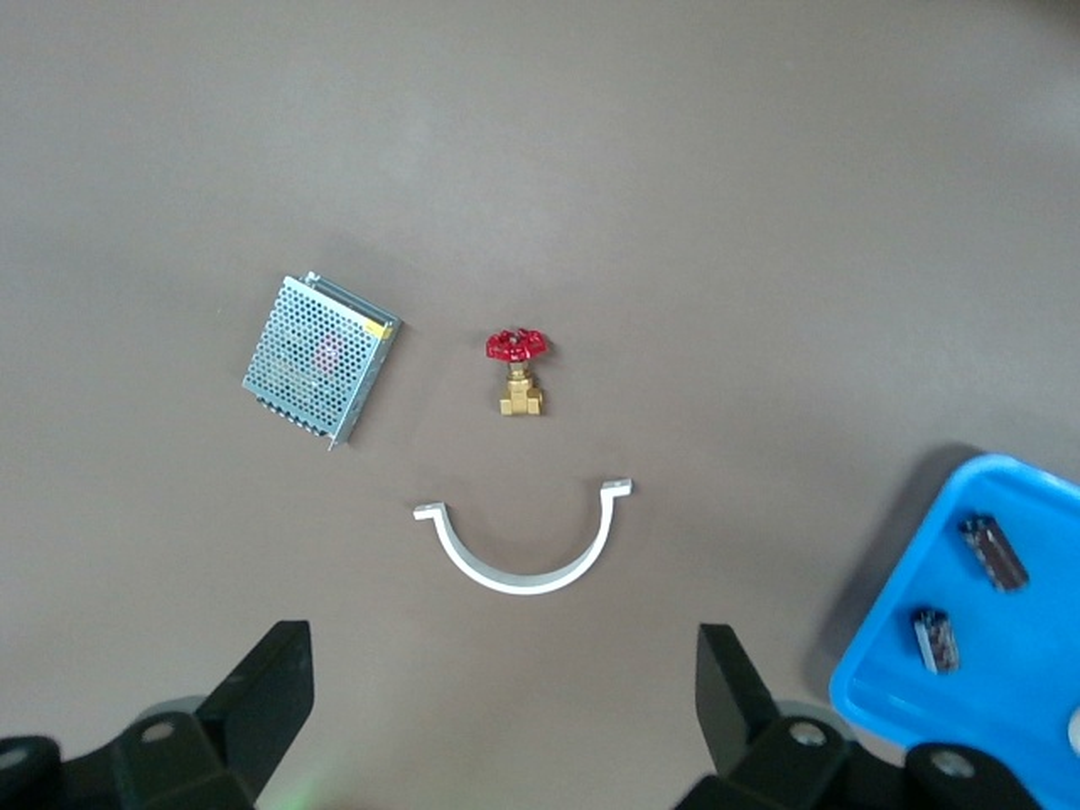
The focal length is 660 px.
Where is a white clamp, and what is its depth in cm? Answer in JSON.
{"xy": [508, 583], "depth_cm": 60.4}
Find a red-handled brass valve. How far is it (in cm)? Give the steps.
Location: (515, 346)
Endpoints: (517, 329), (517, 414)
Span in pixels = 414 - 329 = 85 px
True span ≈ 7.3 cm
Depth = focal length × true span / span in pixels = 660 × 7.3 / 85 = 56.7 cm
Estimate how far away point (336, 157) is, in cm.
58.0
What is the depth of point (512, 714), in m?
0.645
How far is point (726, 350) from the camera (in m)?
0.562
